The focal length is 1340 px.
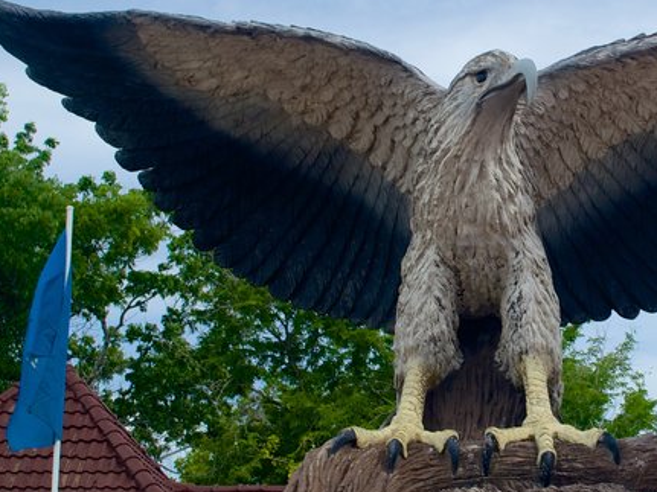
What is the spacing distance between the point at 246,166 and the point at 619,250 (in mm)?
2073

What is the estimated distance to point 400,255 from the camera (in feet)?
23.5

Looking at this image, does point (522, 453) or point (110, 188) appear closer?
point (522, 453)

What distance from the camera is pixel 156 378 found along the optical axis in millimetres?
20573

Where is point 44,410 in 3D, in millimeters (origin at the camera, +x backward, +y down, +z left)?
(-9492, 1107, 1899)

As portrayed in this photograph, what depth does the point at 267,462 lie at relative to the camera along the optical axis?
60.2ft

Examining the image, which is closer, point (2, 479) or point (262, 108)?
point (262, 108)

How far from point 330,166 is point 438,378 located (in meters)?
1.43

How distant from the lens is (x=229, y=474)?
18423 mm

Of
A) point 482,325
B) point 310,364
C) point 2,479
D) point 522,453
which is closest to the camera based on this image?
point 522,453

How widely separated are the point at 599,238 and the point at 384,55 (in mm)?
1576

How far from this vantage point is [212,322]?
820 inches

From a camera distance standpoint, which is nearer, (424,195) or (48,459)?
(424,195)

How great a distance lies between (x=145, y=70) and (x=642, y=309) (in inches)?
118

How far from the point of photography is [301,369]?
20146 millimetres

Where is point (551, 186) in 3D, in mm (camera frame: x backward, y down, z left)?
(-6918, -307, -1157)

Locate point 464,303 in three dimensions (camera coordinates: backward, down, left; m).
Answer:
(-6.50, 0.28, -0.66)

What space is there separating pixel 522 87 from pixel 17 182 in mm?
14451

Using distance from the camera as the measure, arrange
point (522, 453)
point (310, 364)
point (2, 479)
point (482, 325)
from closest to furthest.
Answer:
point (522, 453)
point (482, 325)
point (2, 479)
point (310, 364)

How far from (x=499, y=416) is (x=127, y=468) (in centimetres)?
647

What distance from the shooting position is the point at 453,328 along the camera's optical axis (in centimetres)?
634

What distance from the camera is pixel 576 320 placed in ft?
24.2

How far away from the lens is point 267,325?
20412 mm
